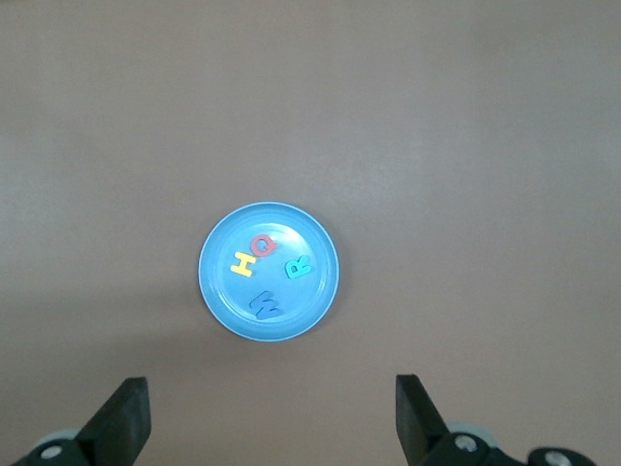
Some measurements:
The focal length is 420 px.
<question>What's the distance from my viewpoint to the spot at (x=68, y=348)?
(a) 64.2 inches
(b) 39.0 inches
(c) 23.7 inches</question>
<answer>c</answer>
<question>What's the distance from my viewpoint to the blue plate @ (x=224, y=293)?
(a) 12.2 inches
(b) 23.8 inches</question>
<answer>b</answer>
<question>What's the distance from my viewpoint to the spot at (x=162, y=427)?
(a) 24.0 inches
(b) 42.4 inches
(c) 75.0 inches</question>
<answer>a</answer>
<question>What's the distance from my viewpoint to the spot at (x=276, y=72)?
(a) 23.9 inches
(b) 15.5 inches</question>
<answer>a</answer>
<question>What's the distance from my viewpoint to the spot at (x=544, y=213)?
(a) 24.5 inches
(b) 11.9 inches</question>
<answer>a</answer>
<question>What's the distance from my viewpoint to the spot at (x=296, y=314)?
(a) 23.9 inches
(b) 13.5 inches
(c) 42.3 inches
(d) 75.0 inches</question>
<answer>a</answer>
